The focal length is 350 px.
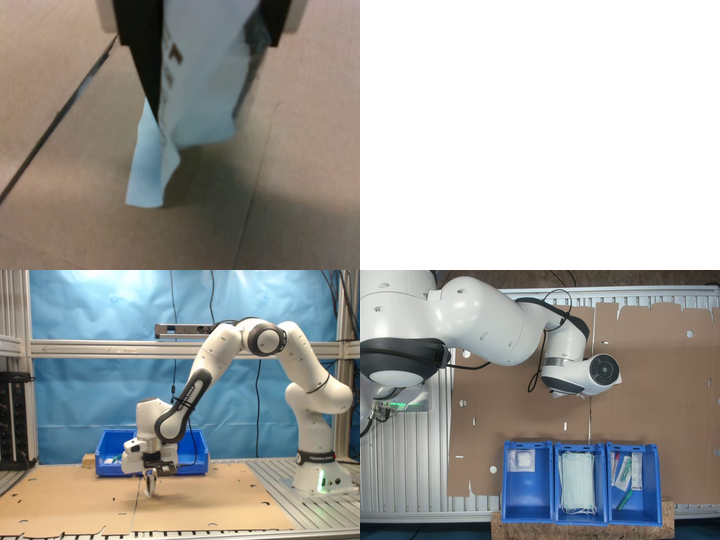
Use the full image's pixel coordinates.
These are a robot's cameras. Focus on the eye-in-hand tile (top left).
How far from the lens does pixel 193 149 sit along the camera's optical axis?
0.123 metres

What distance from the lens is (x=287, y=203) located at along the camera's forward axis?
11.3 cm

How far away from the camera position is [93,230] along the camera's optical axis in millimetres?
105

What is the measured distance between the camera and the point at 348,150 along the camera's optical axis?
12.6cm

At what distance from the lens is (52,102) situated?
133mm

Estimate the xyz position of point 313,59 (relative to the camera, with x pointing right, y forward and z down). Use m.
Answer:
(0.057, 0.153, -0.032)

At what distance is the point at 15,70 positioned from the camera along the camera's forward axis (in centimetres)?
14.1

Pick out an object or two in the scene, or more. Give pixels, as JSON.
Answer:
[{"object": "cotton packet", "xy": [191, 96]}]

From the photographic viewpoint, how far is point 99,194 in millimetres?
112

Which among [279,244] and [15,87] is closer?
[279,244]

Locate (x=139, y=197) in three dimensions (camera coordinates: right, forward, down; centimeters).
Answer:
(-1.4, 11.2, 2.0)

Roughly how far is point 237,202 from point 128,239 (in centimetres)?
3.6

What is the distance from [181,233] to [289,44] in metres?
0.100

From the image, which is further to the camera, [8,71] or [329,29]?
[329,29]

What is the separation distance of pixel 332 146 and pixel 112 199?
80 mm

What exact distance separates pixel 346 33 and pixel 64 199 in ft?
0.468

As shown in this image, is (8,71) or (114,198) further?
(8,71)

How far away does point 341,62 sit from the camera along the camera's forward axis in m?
0.152
